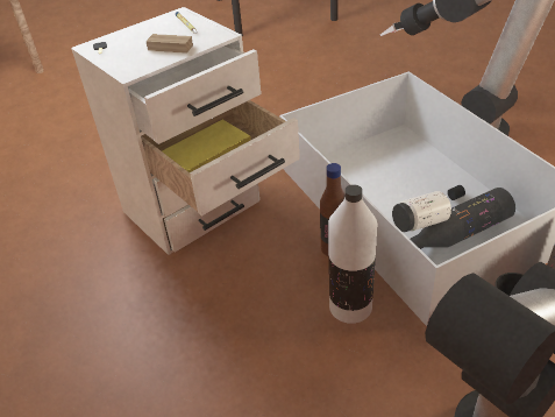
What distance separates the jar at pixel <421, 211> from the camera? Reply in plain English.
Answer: It's roughly 1.19 metres from the lens.
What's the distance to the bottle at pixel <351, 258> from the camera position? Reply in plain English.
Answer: Depth: 1.04 metres.
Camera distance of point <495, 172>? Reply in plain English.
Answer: That's 1.40 metres.
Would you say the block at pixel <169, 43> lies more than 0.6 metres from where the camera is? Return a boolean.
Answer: true
